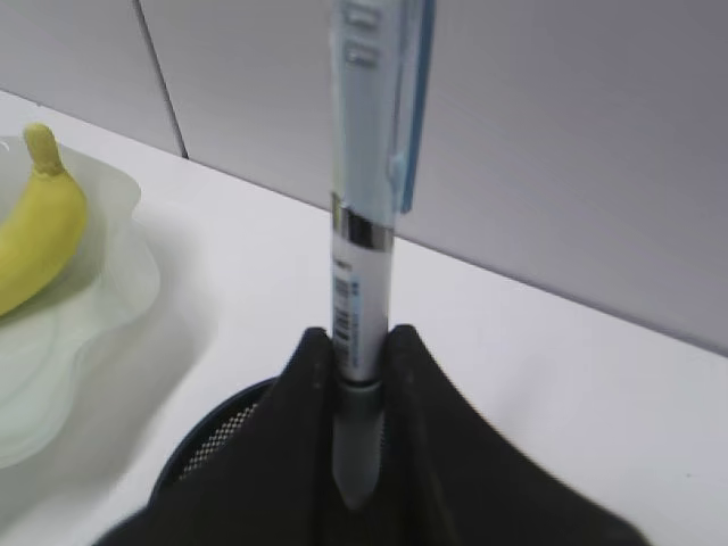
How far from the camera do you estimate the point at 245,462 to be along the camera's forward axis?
0.072 metres

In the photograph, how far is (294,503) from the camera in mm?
62

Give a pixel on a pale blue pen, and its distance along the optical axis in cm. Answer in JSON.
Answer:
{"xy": [370, 171], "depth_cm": 8.7}

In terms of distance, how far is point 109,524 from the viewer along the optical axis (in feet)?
0.746

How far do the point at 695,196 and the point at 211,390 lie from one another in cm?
22.9

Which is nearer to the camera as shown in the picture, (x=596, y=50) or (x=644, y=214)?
(x=596, y=50)

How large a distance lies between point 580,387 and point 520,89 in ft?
0.461

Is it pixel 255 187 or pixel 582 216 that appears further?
pixel 255 187

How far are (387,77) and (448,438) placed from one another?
0.051 metres

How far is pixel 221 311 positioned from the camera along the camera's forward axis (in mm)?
297

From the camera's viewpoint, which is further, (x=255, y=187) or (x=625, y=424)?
(x=255, y=187)

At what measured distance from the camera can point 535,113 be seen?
0.240m

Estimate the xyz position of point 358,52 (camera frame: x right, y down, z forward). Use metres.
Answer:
(-0.001, -0.027, 0.077)

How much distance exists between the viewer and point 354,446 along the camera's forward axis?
12.3 cm

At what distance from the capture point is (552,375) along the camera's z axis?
0.269m

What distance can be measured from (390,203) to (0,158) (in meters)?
0.309

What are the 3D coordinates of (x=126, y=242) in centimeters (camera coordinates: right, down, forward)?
(-11.4, -0.4, 26.7)

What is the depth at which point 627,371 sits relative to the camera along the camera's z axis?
0.270 meters
